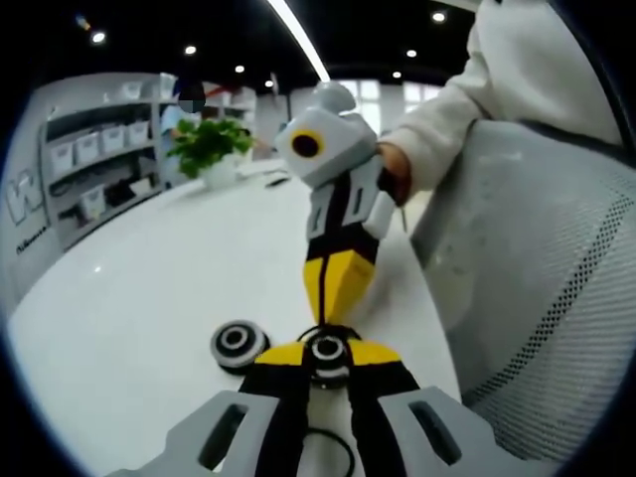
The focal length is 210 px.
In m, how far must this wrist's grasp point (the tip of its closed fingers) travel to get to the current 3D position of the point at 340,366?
0.018

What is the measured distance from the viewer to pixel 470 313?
6.23 inches

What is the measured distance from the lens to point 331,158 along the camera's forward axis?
16.6cm

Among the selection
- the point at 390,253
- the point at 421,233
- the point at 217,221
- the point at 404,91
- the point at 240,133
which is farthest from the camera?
the point at 404,91

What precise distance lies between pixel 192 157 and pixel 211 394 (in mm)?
787

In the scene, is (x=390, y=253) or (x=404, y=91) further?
(x=404, y=91)

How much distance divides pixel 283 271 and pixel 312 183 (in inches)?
4.04

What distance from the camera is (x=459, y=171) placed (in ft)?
0.728

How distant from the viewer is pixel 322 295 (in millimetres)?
141

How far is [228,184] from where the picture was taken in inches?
29.90

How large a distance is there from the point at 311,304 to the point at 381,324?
0.062 m

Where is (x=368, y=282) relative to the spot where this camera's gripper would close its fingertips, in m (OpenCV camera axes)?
(0.027, -0.032, 0.024)

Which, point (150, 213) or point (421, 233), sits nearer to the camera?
point (421, 233)

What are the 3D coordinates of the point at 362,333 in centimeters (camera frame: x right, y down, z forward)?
(3.1, 7.0, 15.3)

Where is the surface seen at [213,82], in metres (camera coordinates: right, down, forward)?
(-2.055, -3.013, 2.689)

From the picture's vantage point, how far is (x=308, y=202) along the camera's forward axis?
0.462 m

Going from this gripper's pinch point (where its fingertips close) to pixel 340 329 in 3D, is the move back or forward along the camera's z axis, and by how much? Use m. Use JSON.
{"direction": "forward", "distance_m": 0.020}

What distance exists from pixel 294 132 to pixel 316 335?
6.06 inches

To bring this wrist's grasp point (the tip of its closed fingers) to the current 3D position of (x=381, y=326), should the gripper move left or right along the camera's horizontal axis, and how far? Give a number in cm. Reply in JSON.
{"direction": "right", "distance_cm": 4.4}

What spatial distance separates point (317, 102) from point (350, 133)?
42mm

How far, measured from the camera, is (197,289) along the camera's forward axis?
0.207 m

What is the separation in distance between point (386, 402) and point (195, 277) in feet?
0.830

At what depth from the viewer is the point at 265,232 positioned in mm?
334

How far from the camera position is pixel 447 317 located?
18.7 centimetres

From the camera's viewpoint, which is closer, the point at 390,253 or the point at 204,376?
the point at 204,376

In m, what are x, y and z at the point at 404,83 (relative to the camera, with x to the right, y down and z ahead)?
(1.947, -3.793, 3.666)

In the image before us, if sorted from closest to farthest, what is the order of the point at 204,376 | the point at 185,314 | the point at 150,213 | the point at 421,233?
1. the point at 204,376
2. the point at 185,314
3. the point at 421,233
4. the point at 150,213
